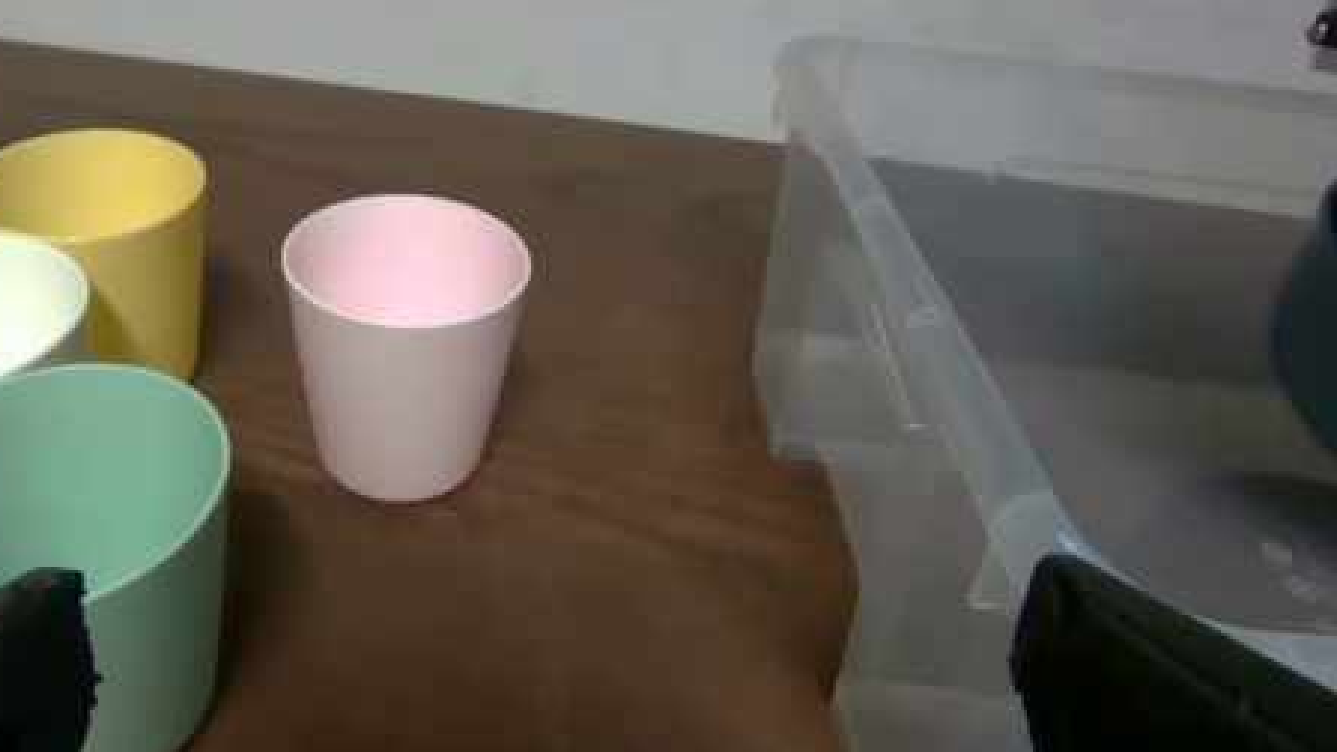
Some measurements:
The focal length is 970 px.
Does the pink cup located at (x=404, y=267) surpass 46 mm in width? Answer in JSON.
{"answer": true}

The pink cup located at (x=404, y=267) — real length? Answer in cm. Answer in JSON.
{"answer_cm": 10.3}

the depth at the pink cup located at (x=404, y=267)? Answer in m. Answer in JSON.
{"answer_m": 0.342}

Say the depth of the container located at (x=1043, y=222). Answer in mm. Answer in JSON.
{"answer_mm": 388}

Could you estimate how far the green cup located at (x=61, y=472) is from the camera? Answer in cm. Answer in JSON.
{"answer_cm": 25.4}

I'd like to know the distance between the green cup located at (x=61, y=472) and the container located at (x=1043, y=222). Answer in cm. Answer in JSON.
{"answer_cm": 36.3}

